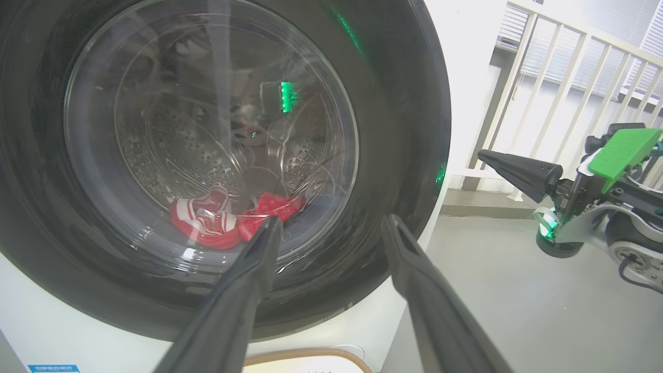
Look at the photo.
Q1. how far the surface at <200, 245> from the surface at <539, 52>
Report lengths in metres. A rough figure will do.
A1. Estimated: 1.82m.

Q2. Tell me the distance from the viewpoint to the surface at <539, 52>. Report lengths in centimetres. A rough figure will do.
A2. It's roughly 130cm from the lens.

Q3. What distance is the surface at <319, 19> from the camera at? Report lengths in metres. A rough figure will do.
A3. 0.22m from the camera.

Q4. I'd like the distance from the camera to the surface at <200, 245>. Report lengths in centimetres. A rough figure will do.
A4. I'd say 36cm.

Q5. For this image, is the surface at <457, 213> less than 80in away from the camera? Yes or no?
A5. Yes

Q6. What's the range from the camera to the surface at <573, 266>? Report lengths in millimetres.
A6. I'd estimate 1120mm.

